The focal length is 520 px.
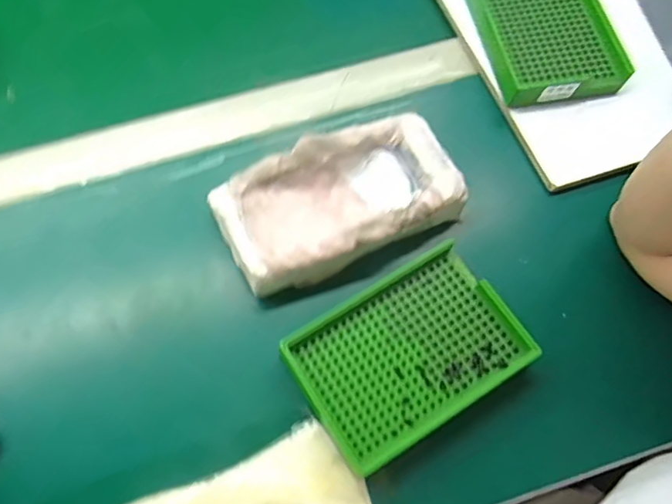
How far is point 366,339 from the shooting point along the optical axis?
344 millimetres

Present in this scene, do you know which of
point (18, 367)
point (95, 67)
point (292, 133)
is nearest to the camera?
point (18, 367)

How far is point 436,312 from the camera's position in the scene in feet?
1.160

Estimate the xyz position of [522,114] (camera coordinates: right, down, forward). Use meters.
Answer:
(0.144, -0.107, 0.425)

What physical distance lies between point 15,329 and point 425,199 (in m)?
0.299

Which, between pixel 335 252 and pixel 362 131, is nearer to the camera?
pixel 335 252

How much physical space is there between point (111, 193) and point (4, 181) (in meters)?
0.086

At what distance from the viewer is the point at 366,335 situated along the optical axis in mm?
345

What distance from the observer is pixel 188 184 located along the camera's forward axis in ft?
1.285

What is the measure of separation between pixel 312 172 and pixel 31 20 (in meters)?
0.385

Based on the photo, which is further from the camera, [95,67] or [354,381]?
[95,67]

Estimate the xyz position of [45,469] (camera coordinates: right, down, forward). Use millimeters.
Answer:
(-182, 137, 310)

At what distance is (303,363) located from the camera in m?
0.335

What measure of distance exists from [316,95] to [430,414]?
26.9cm

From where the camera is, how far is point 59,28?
0.530 metres

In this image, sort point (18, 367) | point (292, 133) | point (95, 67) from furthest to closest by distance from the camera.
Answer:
point (95, 67) > point (292, 133) > point (18, 367)

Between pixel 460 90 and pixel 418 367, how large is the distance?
0.231 meters

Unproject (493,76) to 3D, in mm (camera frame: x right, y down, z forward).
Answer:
(125, -141, 434)

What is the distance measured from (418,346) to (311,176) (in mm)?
138

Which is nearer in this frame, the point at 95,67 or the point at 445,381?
the point at 445,381

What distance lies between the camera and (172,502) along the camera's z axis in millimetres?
309

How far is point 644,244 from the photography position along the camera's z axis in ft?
1.127

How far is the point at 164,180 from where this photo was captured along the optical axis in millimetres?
391
